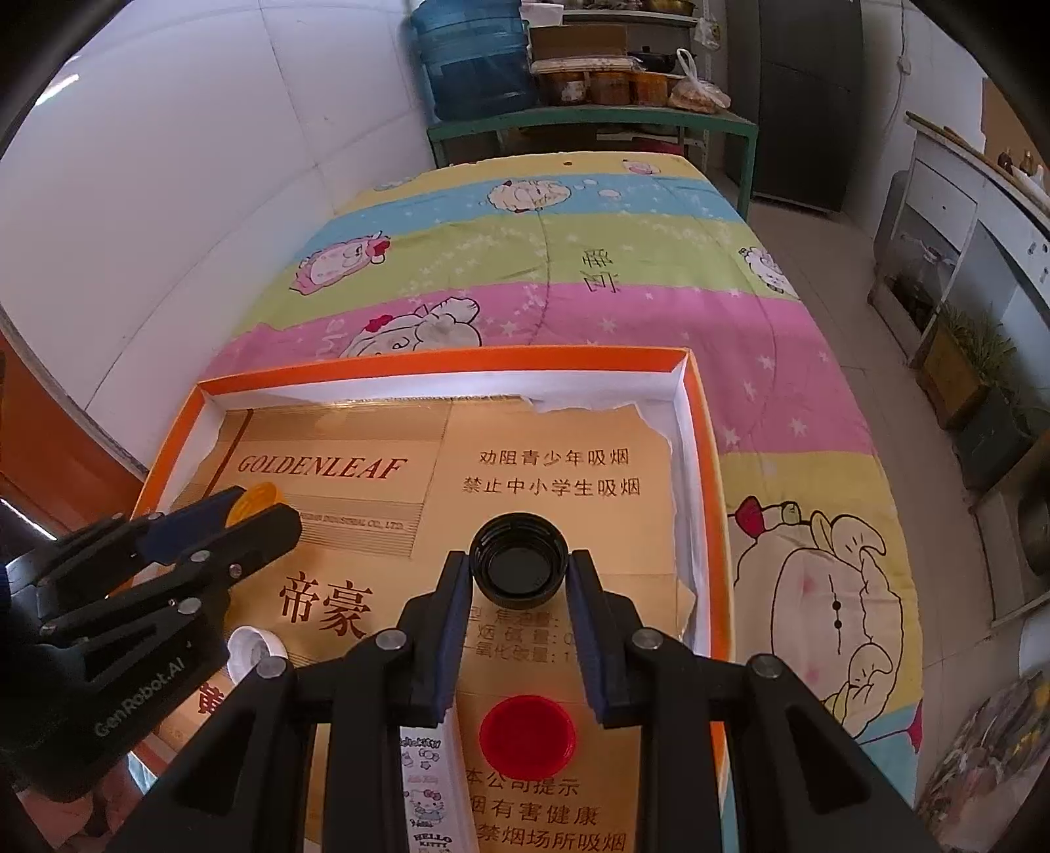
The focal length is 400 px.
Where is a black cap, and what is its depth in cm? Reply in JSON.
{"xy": [519, 568], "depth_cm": 12.5}
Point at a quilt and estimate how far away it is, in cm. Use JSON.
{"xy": [657, 276], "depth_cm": 24.4}
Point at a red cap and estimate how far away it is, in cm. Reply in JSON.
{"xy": [527, 727], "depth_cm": 10.8}
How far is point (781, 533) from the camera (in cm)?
14.2
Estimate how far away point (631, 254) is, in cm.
26.3
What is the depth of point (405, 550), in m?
0.155
